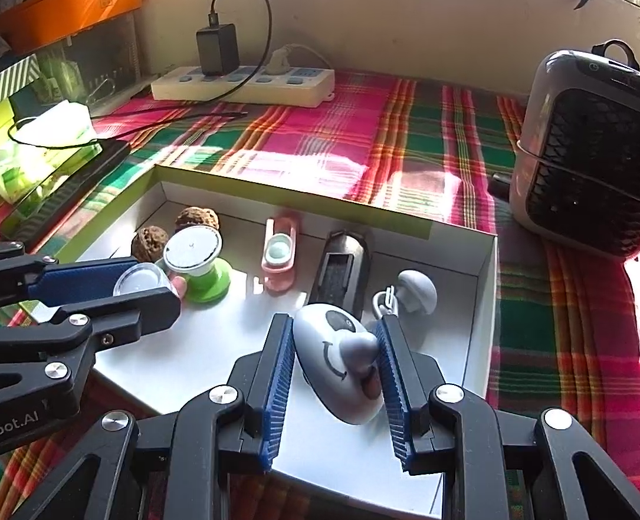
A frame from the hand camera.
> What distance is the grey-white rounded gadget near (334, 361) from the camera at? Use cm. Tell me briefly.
Around 11.0 centimeters.
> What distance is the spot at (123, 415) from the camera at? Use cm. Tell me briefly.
Around 7.1 centimeters.
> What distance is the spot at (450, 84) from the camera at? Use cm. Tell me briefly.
Around 43.8 centimeters.
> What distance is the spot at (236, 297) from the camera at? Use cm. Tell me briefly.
Around 20.6 centimeters.
